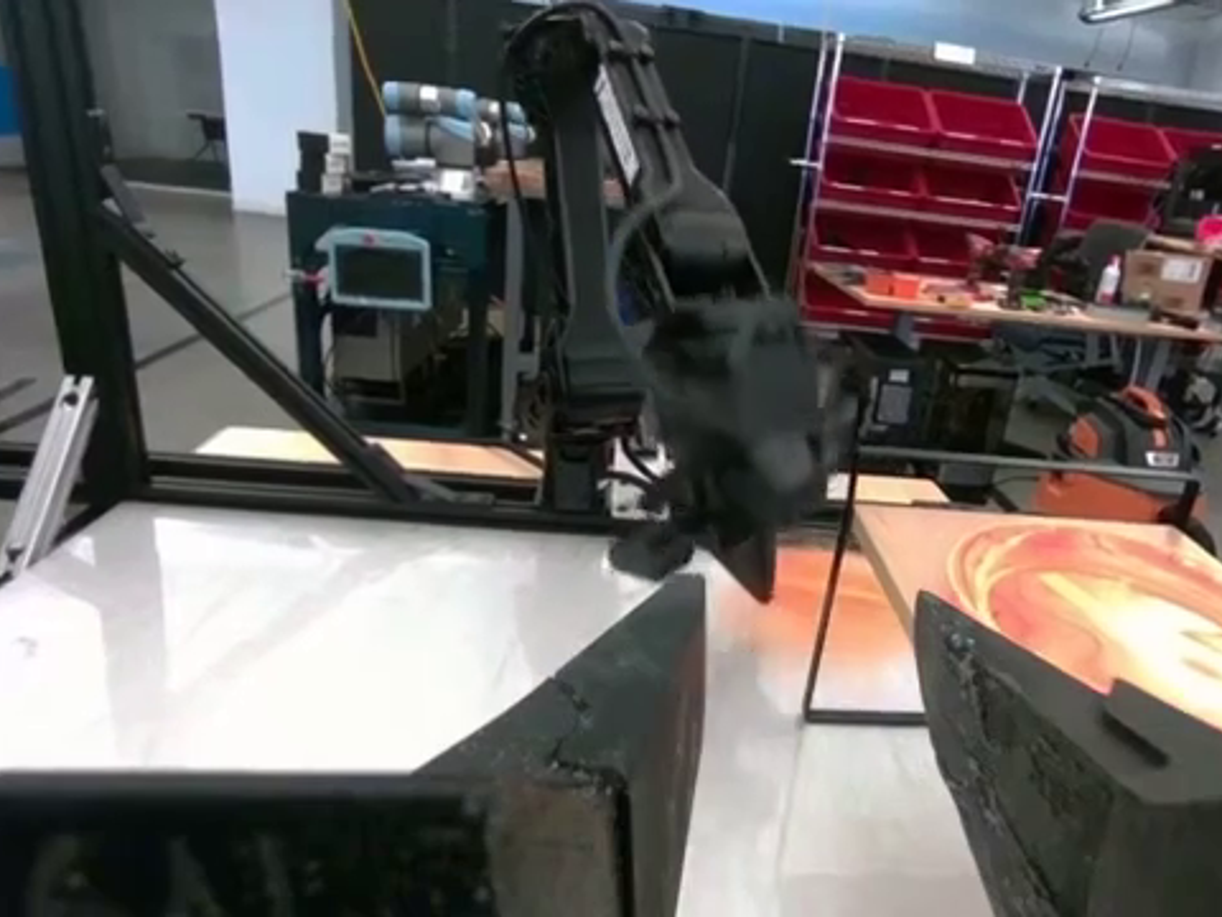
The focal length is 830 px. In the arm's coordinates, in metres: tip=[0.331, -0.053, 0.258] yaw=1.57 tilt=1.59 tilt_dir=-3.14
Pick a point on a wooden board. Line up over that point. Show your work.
Wooden board: at (1090, 587)
Spot straight below the gripper: below the image
Gap right in the image ≈ 0.177 m
Gap up in the image ≈ 0.250 m
Image right, in the arm's axes = (cos(yaw), sin(yaw)) = (cos(1.57), sin(1.57)) = (0.001, 1.000)
Image up, in the arm's axes = (-sin(yaw), cos(yaw)) = (-1.000, 0.001)
Move = gap right × image right + gap up × image up = 0.177 × (0.001, 1.000) + 0.250 × (-1.000, 0.001) = (-0.250, 0.177) m
New position = tip + move = (0.331, -0.053) + (-0.250, 0.177) = (0.081, 0.124) m
Distance to move = √((-0.250)² + 0.177²) = 0.306 m
Lined up to begin with (within 0.02 m)? 0.306 ≥ 0.02, so no
